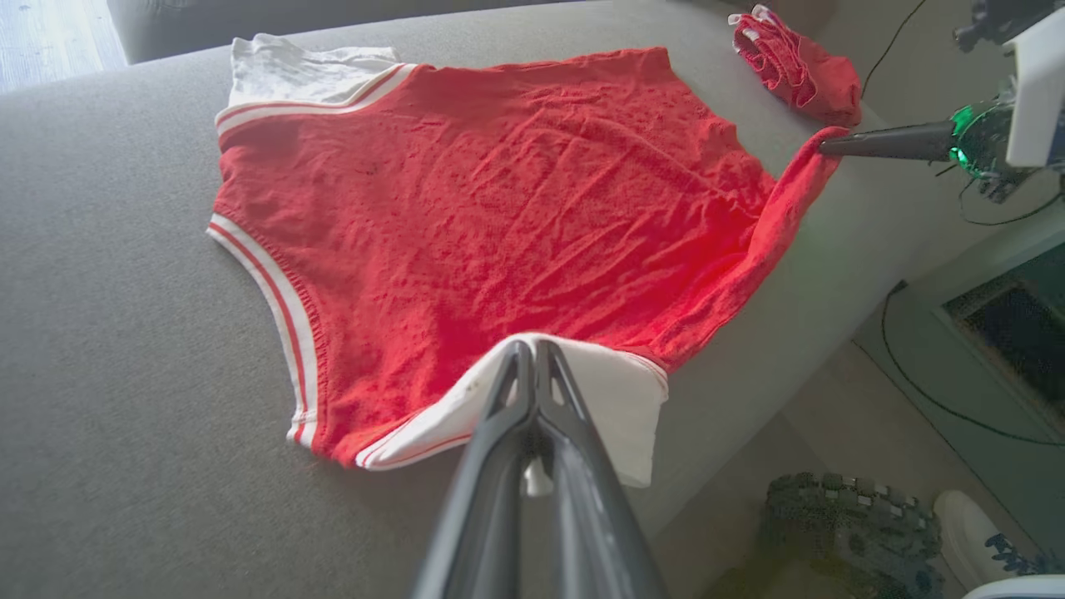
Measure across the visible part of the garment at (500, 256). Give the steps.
Physical size ≈ 34.4 cm
Edge pixels: (217, 239), (765, 273)
Apparent size = √((765 - 217)² + (273 - 239)²) = 549 px
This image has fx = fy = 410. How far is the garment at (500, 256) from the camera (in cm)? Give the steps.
Depth = focal length × physical size / apparent size = 410 × 34.4 / 549 = 25.7 cm
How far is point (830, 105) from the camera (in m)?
0.46
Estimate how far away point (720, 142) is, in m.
0.39
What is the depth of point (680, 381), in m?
0.28
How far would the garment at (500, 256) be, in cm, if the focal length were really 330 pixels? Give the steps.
Depth = focal length × physical size / apparent size = 330 × 34.4 / 549 = 20.7 cm
